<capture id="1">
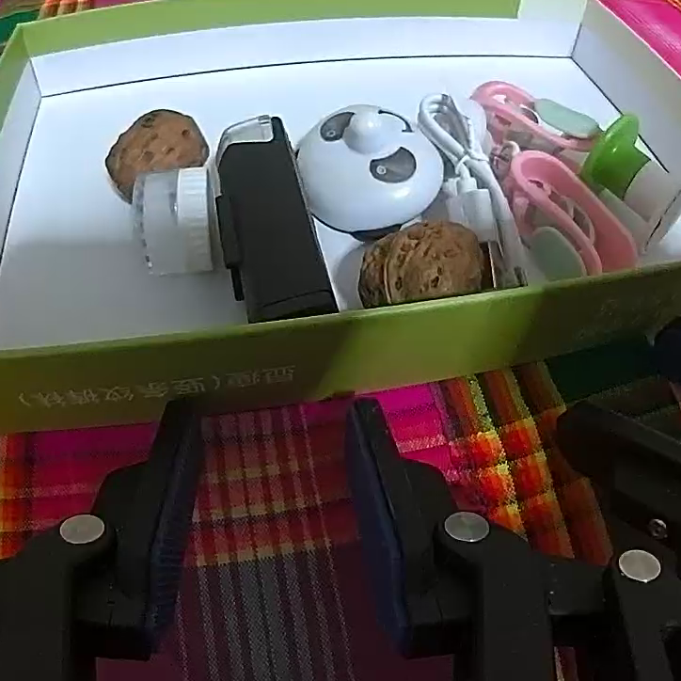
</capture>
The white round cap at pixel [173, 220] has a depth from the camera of 13.7 cm.
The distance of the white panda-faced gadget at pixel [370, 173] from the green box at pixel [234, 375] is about 6.8 cm.
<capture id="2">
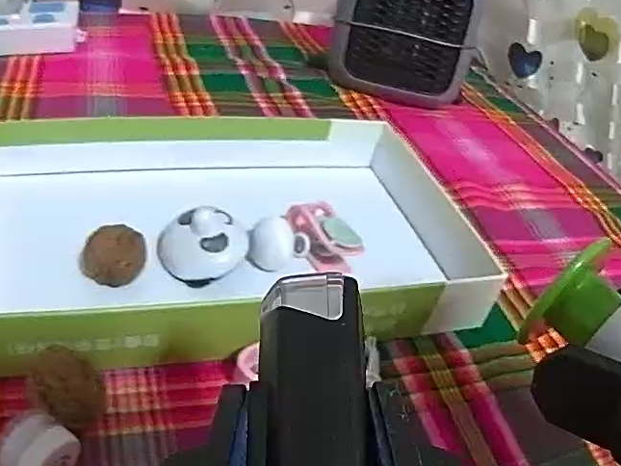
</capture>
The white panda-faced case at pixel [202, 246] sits 26.6 cm from the camera.
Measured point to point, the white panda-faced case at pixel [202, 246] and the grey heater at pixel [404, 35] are 28.6 cm apart.
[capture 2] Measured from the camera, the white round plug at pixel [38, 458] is 16.4 cm away.
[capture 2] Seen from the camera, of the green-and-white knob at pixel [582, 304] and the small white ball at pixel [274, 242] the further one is the small white ball.
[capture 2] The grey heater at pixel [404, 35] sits 45.5 cm from the camera.
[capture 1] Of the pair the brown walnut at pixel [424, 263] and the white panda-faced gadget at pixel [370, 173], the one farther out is the white panda-faced gadget.
